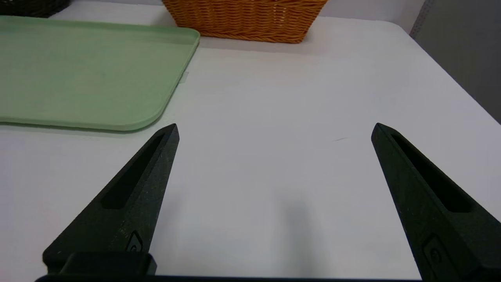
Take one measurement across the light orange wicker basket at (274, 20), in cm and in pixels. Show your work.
Real span ≈ 23.4 cm
Edge pixels: (175, 21), (312, 21)
Span in the image = 312 - 175 = 137 px
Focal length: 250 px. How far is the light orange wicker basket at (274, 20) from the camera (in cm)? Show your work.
Depth = focal length · real span / span in the image = 250 · 23.4 / 137 = 42.7 cm
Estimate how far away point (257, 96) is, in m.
0.327
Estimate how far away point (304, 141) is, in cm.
26.8
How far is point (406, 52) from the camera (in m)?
0.449
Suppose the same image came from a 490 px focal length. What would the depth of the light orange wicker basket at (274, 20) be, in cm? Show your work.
Depth = focal length · real span / span in the image = 490 · 23.4 / 137 = 83.7 cm
